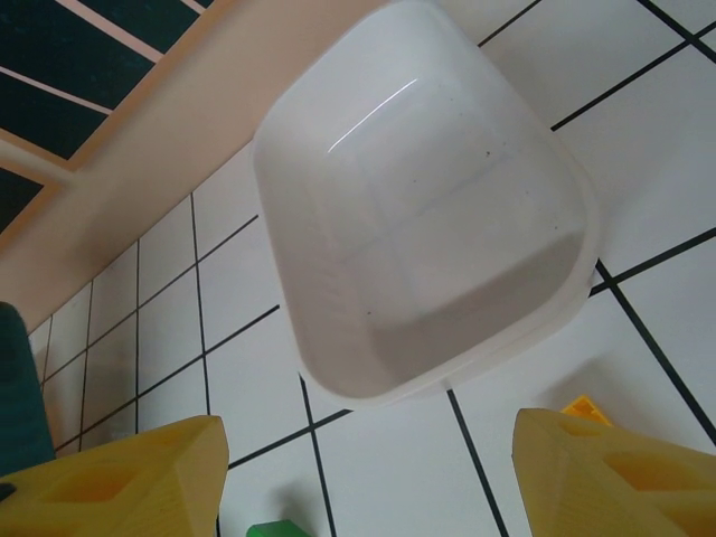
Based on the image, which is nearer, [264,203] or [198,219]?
[264,203]

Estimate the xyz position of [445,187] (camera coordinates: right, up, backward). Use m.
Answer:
(0.059, 0.057, -0.295)

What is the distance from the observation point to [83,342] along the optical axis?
0.522 meters

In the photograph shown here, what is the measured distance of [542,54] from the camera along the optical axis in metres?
0.286

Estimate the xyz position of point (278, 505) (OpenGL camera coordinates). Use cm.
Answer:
(-5.3, -15.3, -29.0)

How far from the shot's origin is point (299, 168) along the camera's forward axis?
35.9cm

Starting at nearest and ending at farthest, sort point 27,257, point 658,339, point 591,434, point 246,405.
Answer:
point 591,434 → point 658,339 → point 246,405 → point 27,257

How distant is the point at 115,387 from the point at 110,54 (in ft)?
1.026

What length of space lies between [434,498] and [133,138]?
399 mm

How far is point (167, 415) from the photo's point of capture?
38.7 cm

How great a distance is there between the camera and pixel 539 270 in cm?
24.1

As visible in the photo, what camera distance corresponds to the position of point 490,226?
0.876 feet

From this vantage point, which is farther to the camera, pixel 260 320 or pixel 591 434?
pixel 260 320

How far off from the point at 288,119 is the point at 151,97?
147 millimetres

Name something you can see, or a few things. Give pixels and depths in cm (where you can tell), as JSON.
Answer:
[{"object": "orange lego", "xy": [587, 408], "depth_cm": 19.2}, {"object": "white tub", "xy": [425, 214], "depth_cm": 29.8}, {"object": "green lego", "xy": [274, 528]}]

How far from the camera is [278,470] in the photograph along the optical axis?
0.298 metres

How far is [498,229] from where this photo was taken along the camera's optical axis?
263 mm

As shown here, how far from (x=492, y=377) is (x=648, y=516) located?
0.622ft
